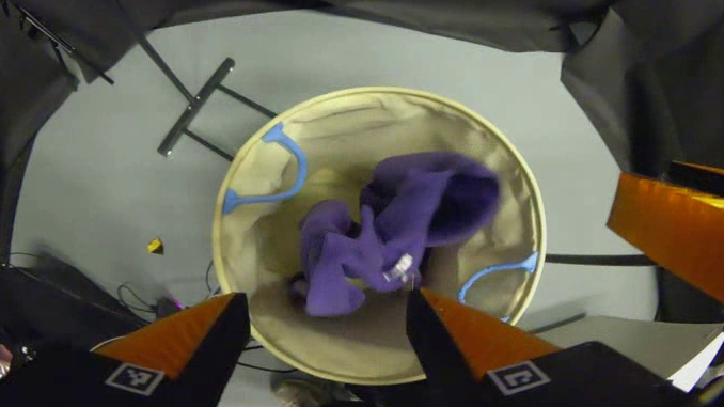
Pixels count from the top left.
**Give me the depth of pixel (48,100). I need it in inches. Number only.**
24.6

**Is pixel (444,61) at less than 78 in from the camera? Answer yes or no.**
yes

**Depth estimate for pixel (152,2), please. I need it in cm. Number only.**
57.1

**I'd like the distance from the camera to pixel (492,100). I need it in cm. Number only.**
89.0

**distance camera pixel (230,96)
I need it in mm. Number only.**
822

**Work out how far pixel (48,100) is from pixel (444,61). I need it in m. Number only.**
1.176

